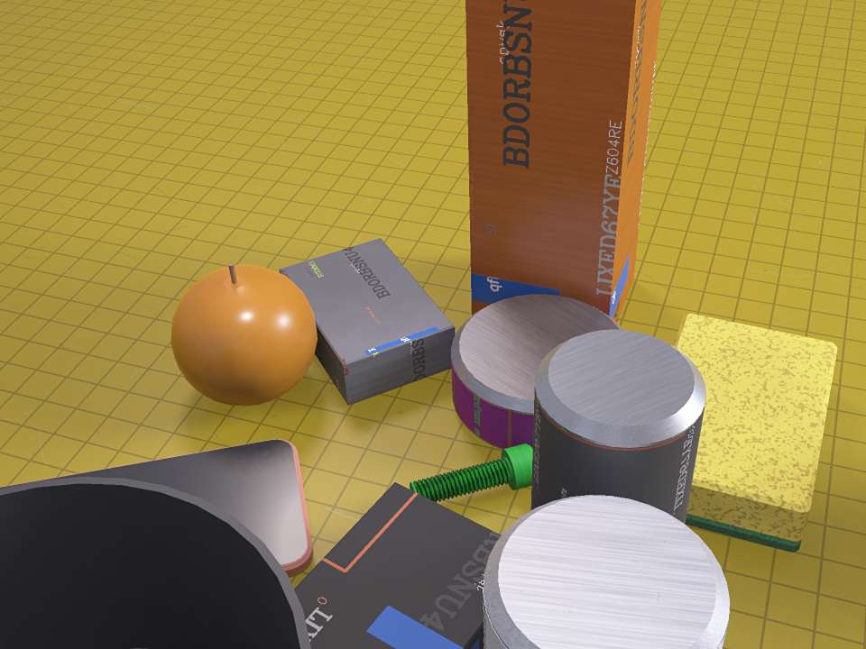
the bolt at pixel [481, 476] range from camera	465 mm
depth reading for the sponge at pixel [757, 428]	460 mm
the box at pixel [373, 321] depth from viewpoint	527 mm
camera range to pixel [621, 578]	287 mm
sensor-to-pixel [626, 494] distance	327 mm
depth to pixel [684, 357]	337 mm
